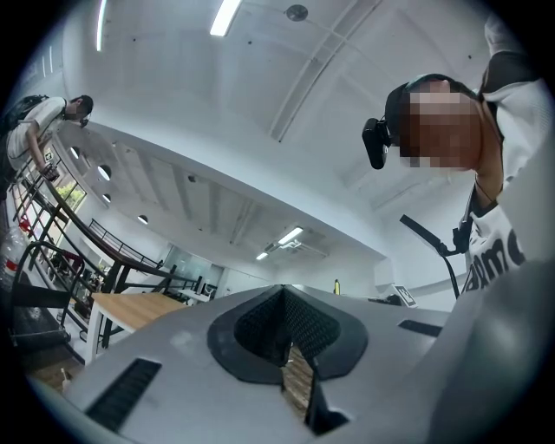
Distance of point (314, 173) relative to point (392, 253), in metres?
2.22 m
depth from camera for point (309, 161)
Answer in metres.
2.20 m
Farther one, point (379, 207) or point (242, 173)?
point (379, 207)
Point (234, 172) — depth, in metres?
1.40 m
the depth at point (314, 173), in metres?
2.11 m
